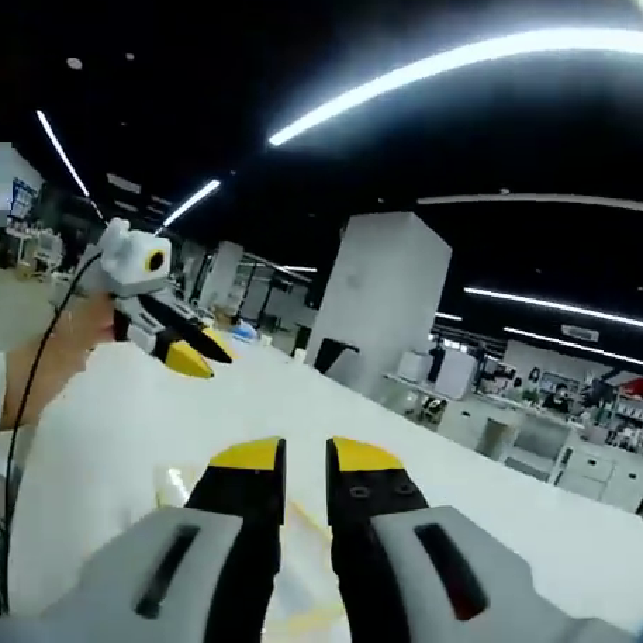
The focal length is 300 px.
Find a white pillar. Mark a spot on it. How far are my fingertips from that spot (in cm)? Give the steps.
Where the fingertips would meet: pixel (330, 431), depth ≈ 12.8 cm
White pillar: pixel (380, 298), depth ≈ 327.9 cm
Forward = object depth - fingertip depth = 327.9 - 12.8 = 315.1 cm
Right of the fingertips ≈ 83.3 cm
Down from the fingertips ≈ -18.5 cm
Total distance = sqrt(forward^2 + right^2 + down^2) = sqrt(315.1^2 + 83.3^2 + (-18.5)^2) = 326.4 cm
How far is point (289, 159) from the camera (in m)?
3.12
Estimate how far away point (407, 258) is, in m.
3.27
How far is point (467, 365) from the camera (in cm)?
231.5
